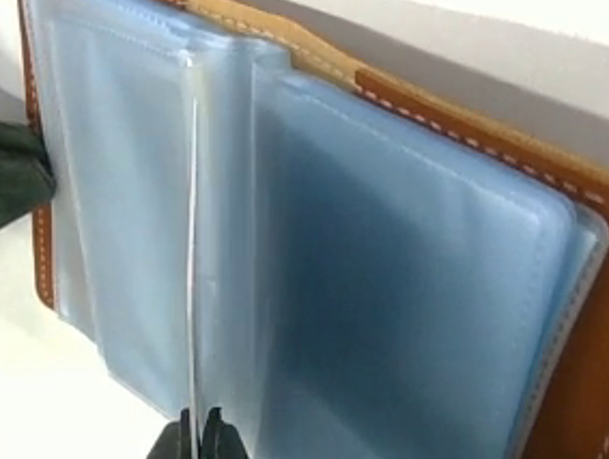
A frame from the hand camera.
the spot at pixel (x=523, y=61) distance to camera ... 13.5 cm
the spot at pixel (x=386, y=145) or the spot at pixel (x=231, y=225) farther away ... the spot at pixel (x=231, y=225)
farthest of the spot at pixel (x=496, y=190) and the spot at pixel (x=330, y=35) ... the spot at pixel (x=330, y=35)
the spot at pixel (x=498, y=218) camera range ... 11.9 cm
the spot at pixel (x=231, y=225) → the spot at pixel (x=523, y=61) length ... 5.6 cm
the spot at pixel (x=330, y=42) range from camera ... 15.4 cm
